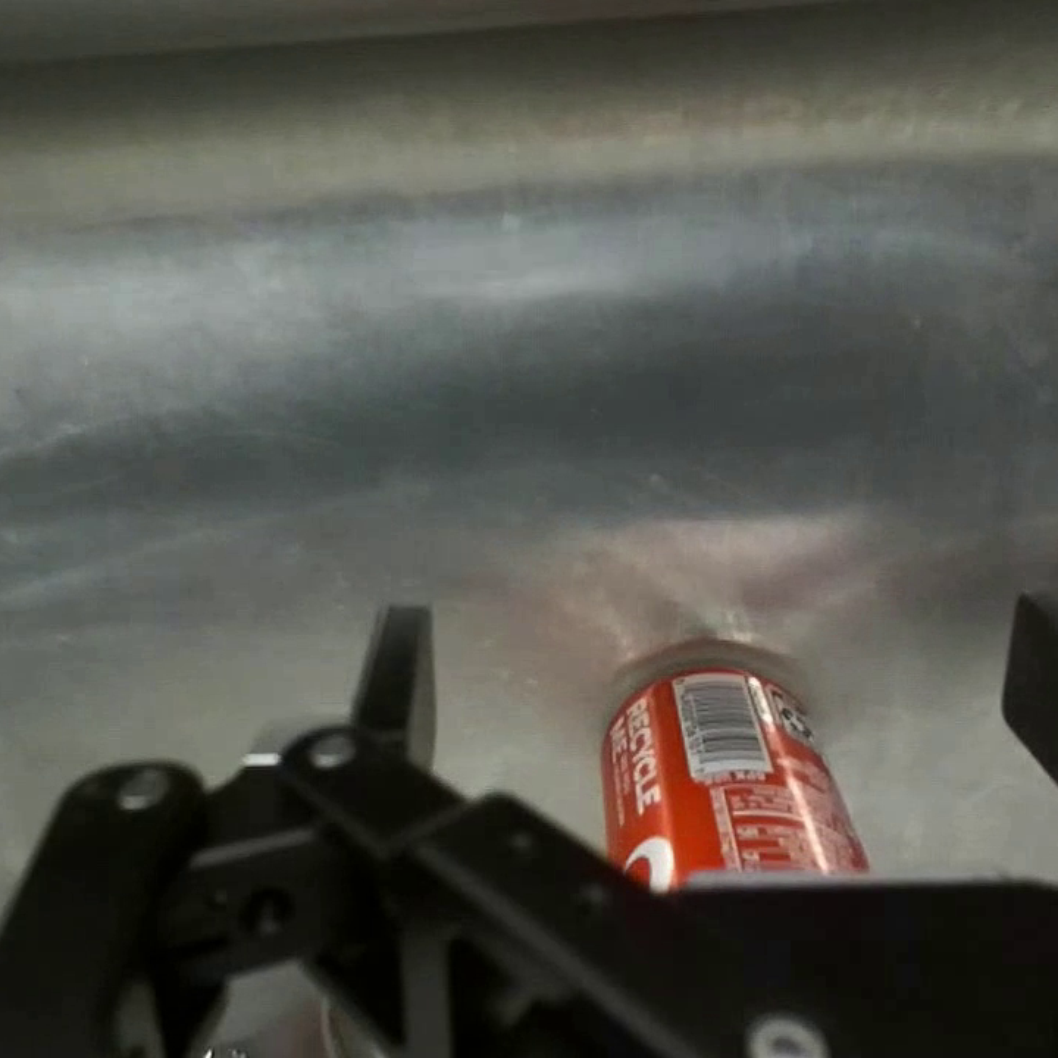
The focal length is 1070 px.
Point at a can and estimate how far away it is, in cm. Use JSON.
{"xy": [726, 810], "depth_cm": 22.4}
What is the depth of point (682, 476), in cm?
25.6
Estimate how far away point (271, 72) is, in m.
0.216
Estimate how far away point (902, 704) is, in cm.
28.3
